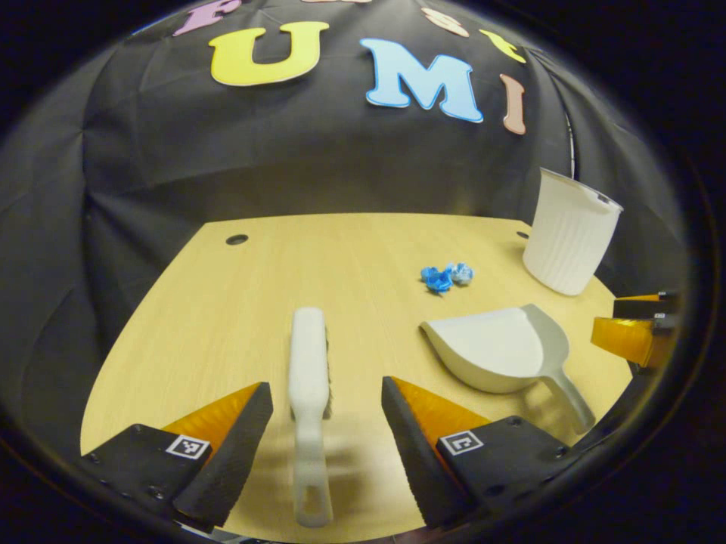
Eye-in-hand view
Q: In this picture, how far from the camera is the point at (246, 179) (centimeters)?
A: 55.3
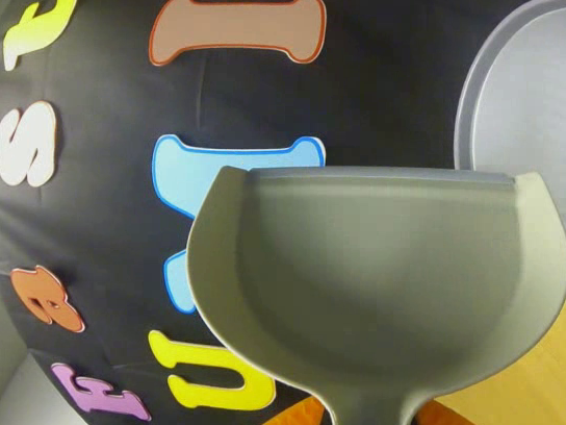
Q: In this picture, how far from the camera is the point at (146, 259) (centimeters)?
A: 61.2
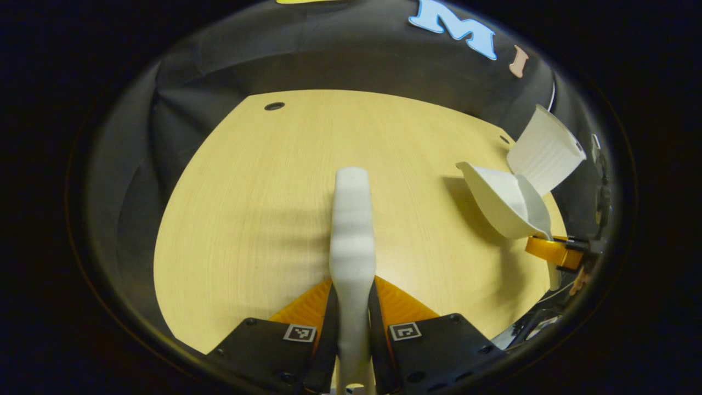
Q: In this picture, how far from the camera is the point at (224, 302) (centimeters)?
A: 15.2
